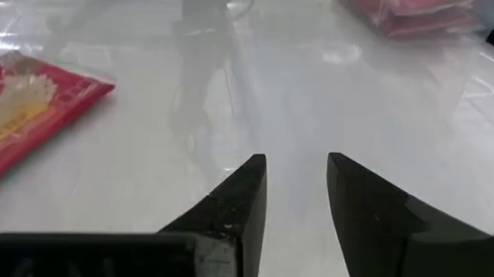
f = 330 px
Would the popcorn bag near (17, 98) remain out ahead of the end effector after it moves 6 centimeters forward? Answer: Yes.
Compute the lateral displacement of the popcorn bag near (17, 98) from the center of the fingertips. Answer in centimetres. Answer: Left: 18.7 centimeters.
